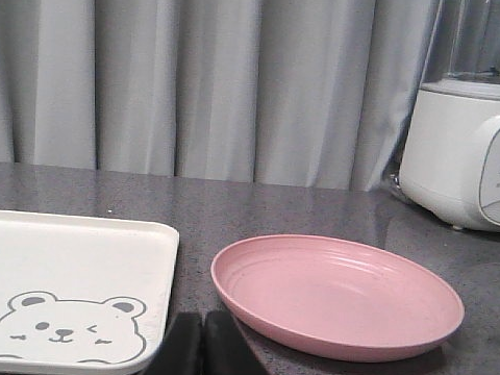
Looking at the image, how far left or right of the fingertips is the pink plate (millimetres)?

117 right

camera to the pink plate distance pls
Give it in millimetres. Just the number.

445

